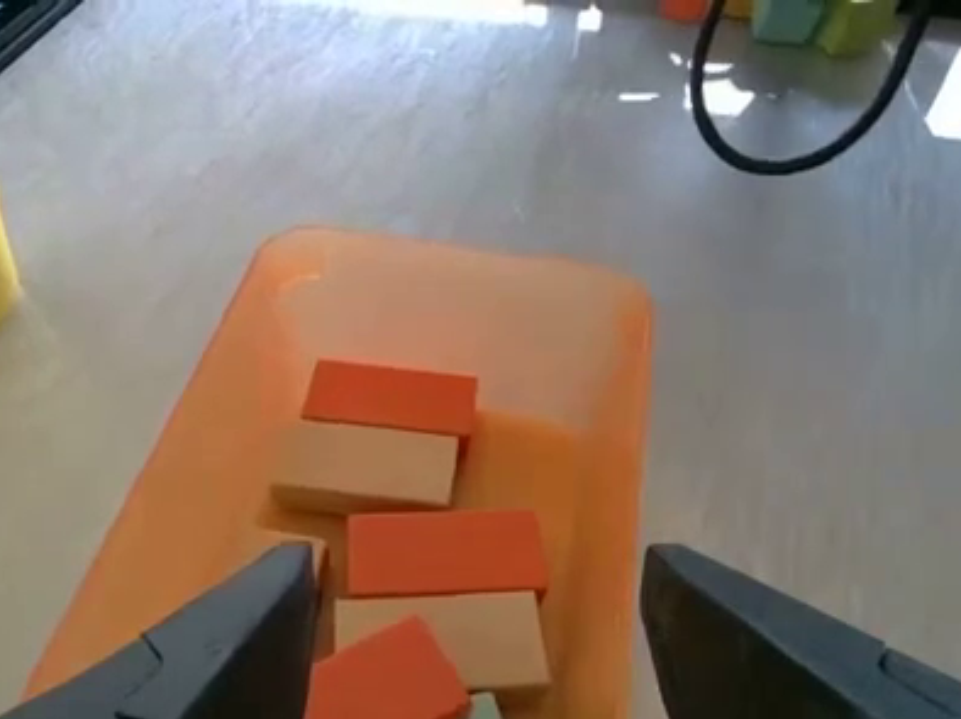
### Measure longest side of the natural wood block seen at (354, 466).
Measured end to end, the natural wood block seen at (354, 466) is approximately 5.8 cm.

### I want to know how far the orange tray seen at (532, 325) is from the camera.
In this image, the depth of the orange tray seen at (532, 325) is roughly 26.6 cm.

### What is the Euclidean distance between the orange tray seen at (532, 325) and the natural wood block seen at (354, 466)?
The actual distance between the orange tray seen at (532, 325) and the natural wood block seen at (354, 466) is close to 7.6 cm.

